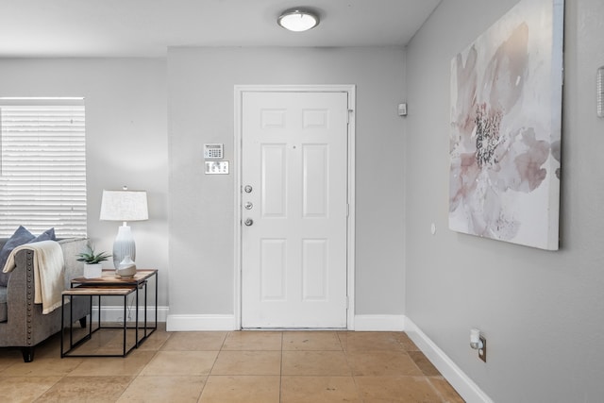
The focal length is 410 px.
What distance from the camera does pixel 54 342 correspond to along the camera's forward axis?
3.24 m

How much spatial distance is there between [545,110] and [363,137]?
2.03 meters

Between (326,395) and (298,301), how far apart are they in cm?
121

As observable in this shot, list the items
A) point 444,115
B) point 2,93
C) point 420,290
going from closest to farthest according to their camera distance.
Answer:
point 444,115 < point 420,290 < point 2,93

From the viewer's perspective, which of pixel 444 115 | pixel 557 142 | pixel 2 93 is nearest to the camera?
pixel 557 142

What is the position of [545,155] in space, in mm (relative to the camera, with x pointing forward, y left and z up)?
(1530, -918, 174)

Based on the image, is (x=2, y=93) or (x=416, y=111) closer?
(x=416, y=111)

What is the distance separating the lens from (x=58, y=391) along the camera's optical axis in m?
2.42

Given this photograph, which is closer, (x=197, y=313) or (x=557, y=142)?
(x=557, y=142)

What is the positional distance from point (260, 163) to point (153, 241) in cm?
128

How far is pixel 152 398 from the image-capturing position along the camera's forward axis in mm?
2336

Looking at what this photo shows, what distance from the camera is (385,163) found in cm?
353

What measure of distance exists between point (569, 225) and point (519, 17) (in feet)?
2.93

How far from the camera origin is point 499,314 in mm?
1950

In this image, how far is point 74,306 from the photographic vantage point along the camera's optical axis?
3.30 m

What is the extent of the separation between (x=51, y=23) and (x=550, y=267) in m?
3.53

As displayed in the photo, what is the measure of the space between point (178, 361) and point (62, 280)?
1123mm

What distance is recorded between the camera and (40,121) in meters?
3.84

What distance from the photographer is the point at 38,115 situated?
3.84m

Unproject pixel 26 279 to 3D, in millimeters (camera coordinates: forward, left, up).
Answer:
(2814, 1904, -542)

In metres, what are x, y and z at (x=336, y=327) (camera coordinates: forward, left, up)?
(3.53, -0.30, -1.09)

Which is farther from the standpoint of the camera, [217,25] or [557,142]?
[217,25]

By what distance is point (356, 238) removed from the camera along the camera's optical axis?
3527 millimetres
